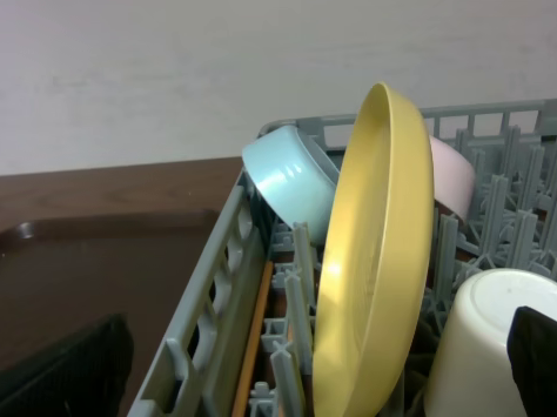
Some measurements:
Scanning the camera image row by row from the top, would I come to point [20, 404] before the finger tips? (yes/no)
no
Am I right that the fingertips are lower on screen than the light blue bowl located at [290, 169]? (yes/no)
yes
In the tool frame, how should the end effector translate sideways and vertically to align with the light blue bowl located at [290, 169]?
19 millimeters to the left, 33 millimeters down
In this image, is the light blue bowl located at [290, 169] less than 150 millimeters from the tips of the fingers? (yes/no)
no
